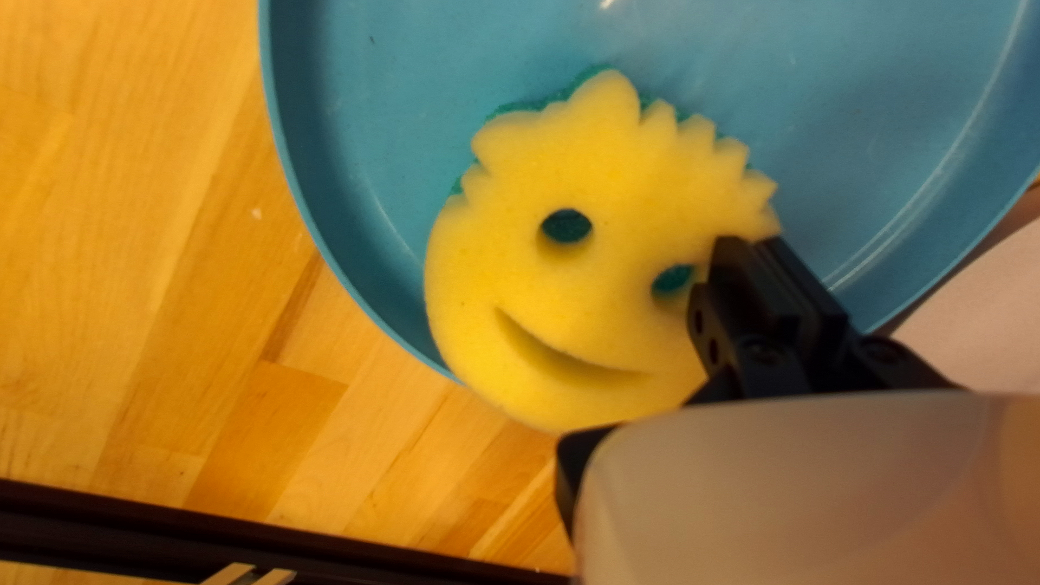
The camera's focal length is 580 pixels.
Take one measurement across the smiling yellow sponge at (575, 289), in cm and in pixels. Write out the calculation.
Real size ≈ 9.6 cm
Endpoints: (514, 418), (665, 101)
Size in the image = √((665 - 514)² + (418 - 101)²) = 351 px
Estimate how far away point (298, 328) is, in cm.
20.4
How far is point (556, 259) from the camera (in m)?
0.155
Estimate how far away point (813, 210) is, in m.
0.217
